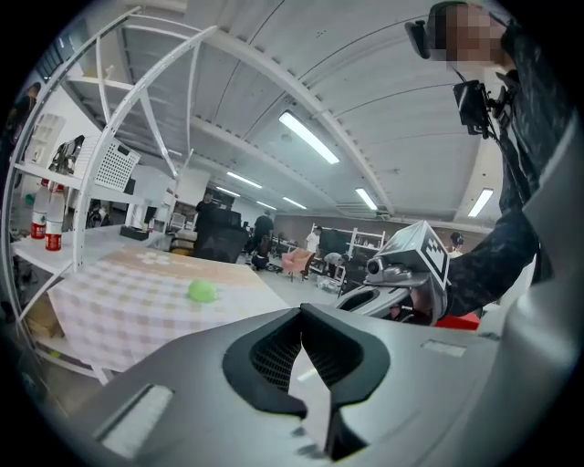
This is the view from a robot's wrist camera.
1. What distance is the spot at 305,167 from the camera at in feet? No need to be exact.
11 feet.
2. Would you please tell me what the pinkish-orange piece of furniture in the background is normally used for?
Sitting on
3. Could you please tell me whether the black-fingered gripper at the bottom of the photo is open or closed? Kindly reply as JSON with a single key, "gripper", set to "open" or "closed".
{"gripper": "closed"}
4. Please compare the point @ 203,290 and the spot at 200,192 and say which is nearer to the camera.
The point @ 203,290.
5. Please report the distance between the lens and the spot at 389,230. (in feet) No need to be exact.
13 feet.
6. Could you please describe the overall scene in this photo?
This is a fisheye view of a large indoor workspace with a white ceiling and strip lights. A table covered with a checked cloth stands on the left beside white metal shelving, and a person in dark clothing is on the right. Other people, chairs and shelves can be seen in the background.
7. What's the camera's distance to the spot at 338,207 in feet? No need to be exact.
16 feet.
